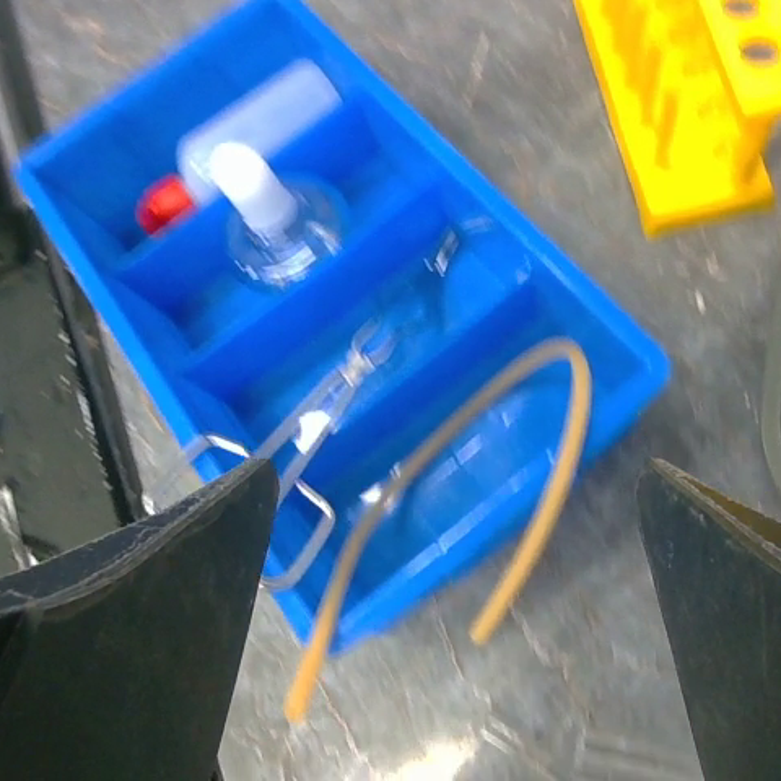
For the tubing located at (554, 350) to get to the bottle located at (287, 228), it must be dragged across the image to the left.
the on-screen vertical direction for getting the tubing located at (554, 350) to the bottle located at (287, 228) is up
